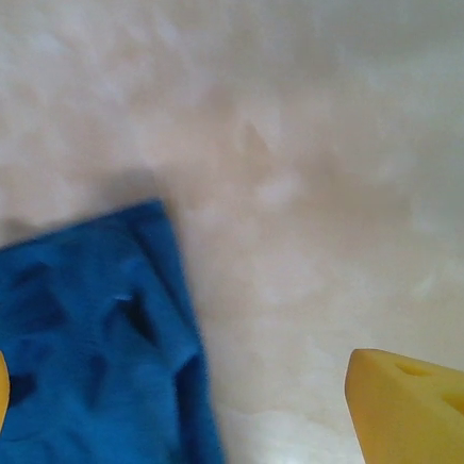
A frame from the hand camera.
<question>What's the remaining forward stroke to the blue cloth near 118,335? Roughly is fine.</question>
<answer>Around 0.05 m to go.</answer>
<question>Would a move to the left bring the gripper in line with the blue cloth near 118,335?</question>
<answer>yep</answer>
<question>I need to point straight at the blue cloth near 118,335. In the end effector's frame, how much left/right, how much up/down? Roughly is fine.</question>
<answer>It's 0.02 m to the left and 0.03 m down.</answer>
